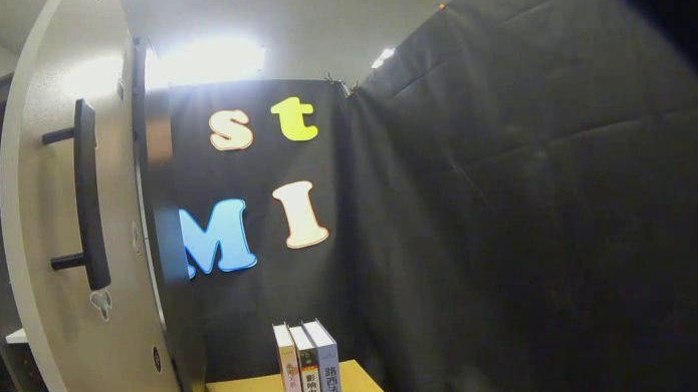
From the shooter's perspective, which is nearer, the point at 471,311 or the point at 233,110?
the point at 471,311

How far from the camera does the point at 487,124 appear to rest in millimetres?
714

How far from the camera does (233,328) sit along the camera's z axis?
87.3cm

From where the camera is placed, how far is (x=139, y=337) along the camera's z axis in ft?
0.831

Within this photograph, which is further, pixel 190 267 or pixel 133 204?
pixel 190 267

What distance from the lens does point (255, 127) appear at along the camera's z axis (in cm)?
121.5

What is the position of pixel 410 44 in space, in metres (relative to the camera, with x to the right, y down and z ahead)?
(0.240, -0.601, 0.982)

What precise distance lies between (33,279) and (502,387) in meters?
0.841

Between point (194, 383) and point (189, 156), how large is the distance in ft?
2.969

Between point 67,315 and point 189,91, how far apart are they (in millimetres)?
1351

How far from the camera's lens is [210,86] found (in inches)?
49.78

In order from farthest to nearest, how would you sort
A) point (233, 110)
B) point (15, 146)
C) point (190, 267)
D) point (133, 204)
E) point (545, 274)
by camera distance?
point (233, 110)
point (190, 267)
point (545, 274)
point (133, 204)
point (15, 146)

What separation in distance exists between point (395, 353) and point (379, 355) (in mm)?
91

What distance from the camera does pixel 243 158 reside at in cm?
113.1

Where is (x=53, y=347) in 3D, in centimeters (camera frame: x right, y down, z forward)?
(-15.0, 8.0, 9.3)

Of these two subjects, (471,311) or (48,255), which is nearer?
(48,255)

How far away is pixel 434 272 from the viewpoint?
2.861ft

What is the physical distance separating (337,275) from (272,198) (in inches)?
14.96

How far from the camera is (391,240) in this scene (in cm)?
106.6

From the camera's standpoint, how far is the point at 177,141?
42.16 inches

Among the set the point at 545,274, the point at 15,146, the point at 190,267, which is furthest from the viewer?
the point at 190,267

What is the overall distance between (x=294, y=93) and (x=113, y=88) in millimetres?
1131

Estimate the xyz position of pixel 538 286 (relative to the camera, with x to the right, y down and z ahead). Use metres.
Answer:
(0.409, 0.176, 0.563)
